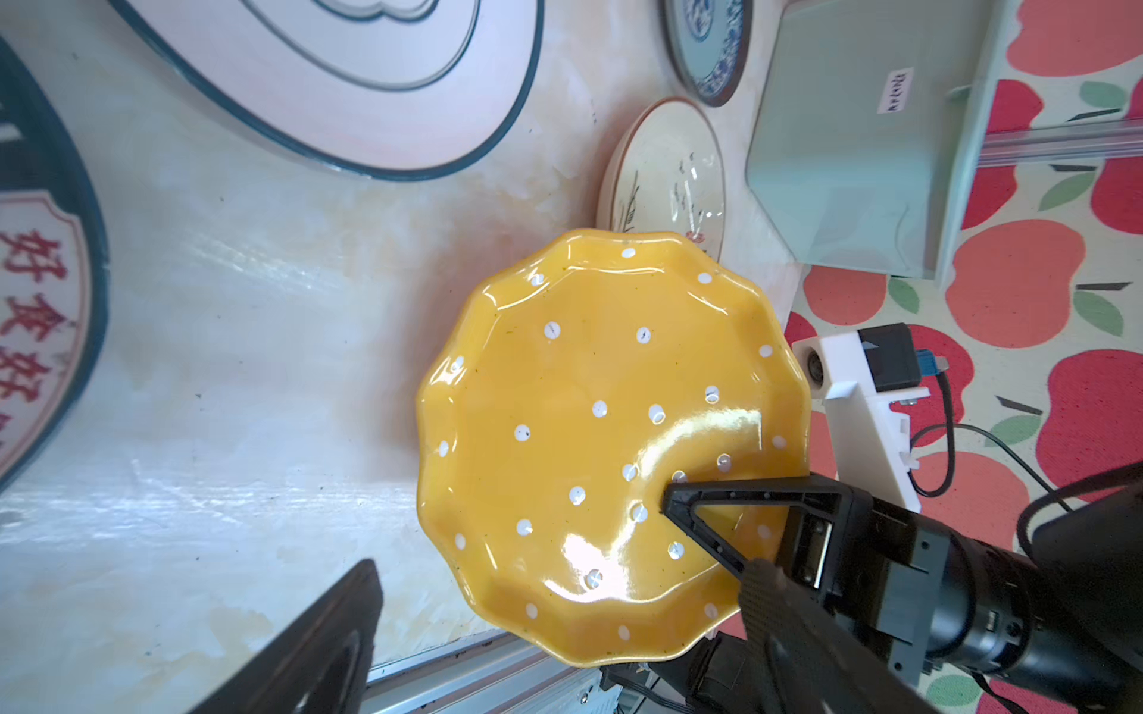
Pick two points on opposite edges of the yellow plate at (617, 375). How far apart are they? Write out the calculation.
True span: about 18.9 cm
Edge pixels: (508, 630), (706, 256)
Span in pixels = sqrt((706 - 508)^2 + (630 - 256)^2) = 423 px
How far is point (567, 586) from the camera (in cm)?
20.6
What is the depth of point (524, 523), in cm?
20.0
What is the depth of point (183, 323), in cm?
14.3
